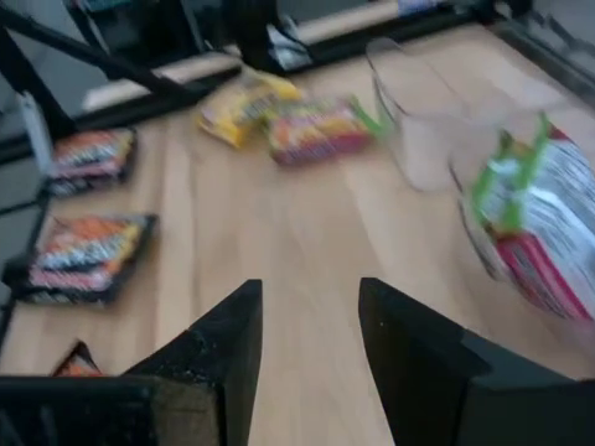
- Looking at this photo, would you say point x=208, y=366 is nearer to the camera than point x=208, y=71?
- Yes.
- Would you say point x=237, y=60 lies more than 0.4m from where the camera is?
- Yes.
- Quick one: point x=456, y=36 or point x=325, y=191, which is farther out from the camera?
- Measured from the camera, the farther of point x=325, y=191 and point x=456, y=36 is point x=456, y=36.
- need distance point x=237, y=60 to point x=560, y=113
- Going straight from point x=237, y=60 to point x=560, y=113 covers 0.504m.
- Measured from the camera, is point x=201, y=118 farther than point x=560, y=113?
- Yes.
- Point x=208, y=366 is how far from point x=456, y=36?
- Straight-line distance, point x=456, y=36 to point x=208, y=366: 0.731m.
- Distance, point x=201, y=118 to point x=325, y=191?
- distance from point x=201, y=118 to point x=325, y=191 is roughly 0.242m
